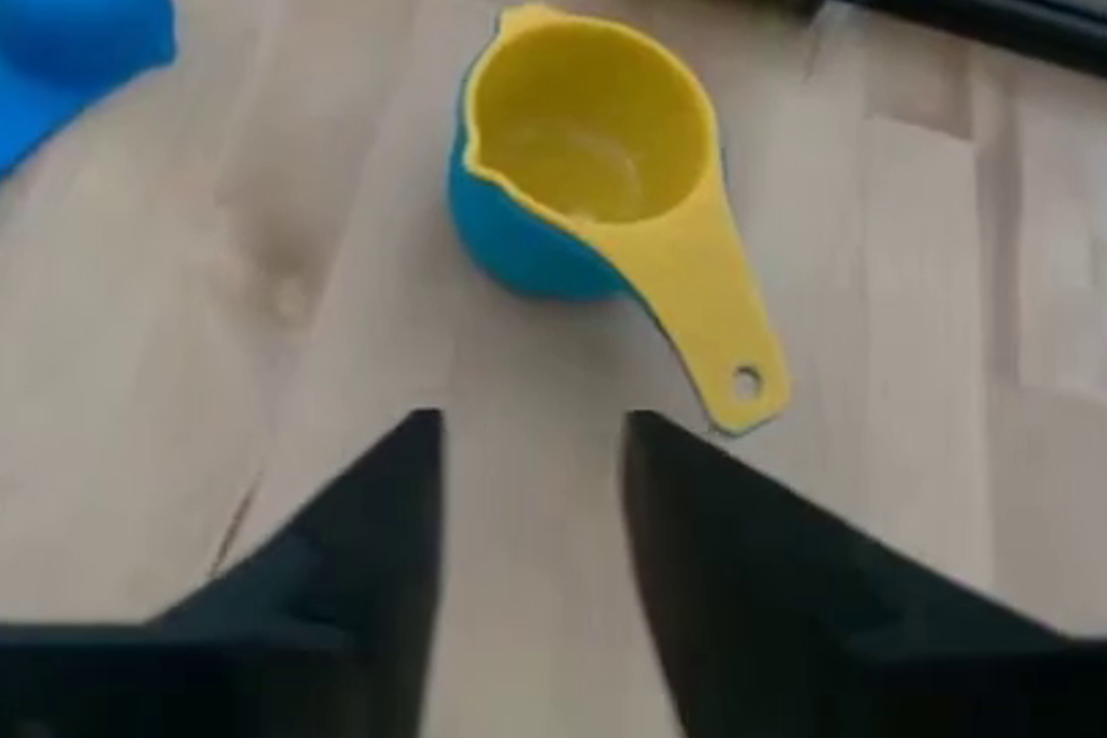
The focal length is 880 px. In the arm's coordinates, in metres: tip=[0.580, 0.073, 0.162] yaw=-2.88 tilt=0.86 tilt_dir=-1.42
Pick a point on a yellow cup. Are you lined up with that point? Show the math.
Yellow cup: at (605, 146)
Where the gripper would land if it went straight down: (404, 644)
Error right in the picture ≈ 0.058 m
Error up in the picture ≈ 0.150 m
Picture right, in the arm's axes = (cos(yaw), sin(yaw)) = (cos(-2.88), sin(-2.88)) = (-0.966, -0.259)
Picture up, in the arm's axes = (-sin(yaw), cos(yaw)) = (0.259, -0.966)
Move = error right · picture right + error up · picture up = 0.058 · (-0.966, -0.259) + 0.150 · (0.259, -0.966) = (-0.017, -0.160) m
Goal = tip + move = (0.580, 0.073) + (-0.017, -0.160) = (0.563, -0.087) m
Distance to move = √((-0.017)² + (-0.160)²) = 0.161 m
Lined up (within 0.02 m)? 0.161 ≥ 0.02, so no
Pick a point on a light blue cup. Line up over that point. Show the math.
Light blue cup: at (501, 230)
Where the gripper would land if it went straight down: (404, 644)
Error right in the picture ≈ 0.022 m
Error up in the picture ≈ 0.113 m
Picture right, in the arm's axes = (cos(yaw), sin(yaw)) = (cos(-2.88), sin(-2.88)) = (-0.966, -0.259)
Picture up, in the arm's axes = (-sin(yaw), cos(yaw)) = (0.259, -0.966)
Move = error right · picture right + error up · picture up = 0.022 · (-0.966, -0.259) + 0.113 · (0.259, -0.966) = (0.008, -0.115) m
Goal = tip + move = (0.580, 0.073) + (0.008, -0.115) = (0.588, -0.042) m
Distance to move = √(0.008² + (-0.115)²) = 0.115 m
Lined up before moving (within 0.02 m)? 0.115 ≥ 0.02, so no
